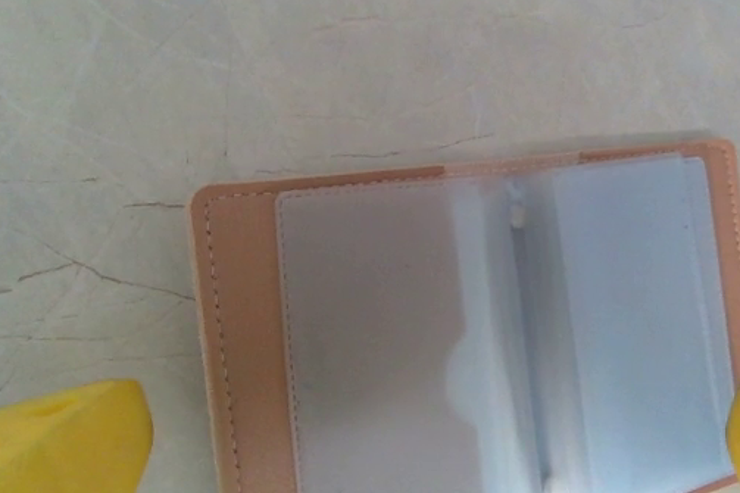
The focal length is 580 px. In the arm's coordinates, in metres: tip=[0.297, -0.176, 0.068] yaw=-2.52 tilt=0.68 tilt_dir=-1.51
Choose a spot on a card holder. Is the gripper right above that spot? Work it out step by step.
Card holder: pixel (509, 370)
Spot straight below the gripper: (356, 364)
Error right in the image ≈ 0.042 m
Error up in the image ≈ -0.004 m
Image right, in the arm's axes = (cos(yaw), sin(yaw)) = (cos(-2.52), sin(-2.52)) = (-0.813, -0.582)
Image up, in the arm's axes = (-sin(yaw), cos(yaw)) = (0.582, -0.813)
Move = error right · image right + error up · image up = 0.042 · (-0.813, -0.582) + (-0.004) · (0.582, -0.813) = (-0.036, -0.021) m
Goal = tip + move = (0.297, -0.176) + (-0.036, -0.021) = (0.261, -0.197) m
Distance to move = √((-0.036)² + (-0.021)²) = 0.042 m
Lined up (within 0.02 m)? 0.042 ≥ 0.02, so no
